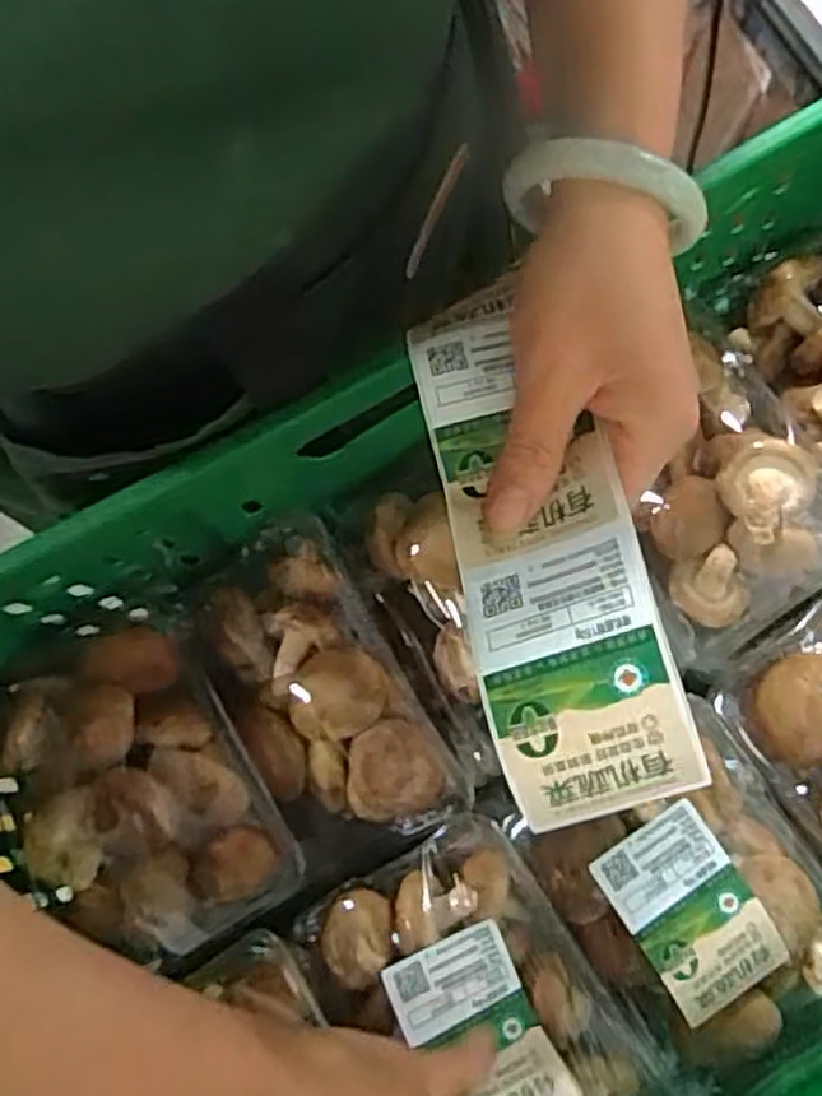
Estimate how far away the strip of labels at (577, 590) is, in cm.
31.1
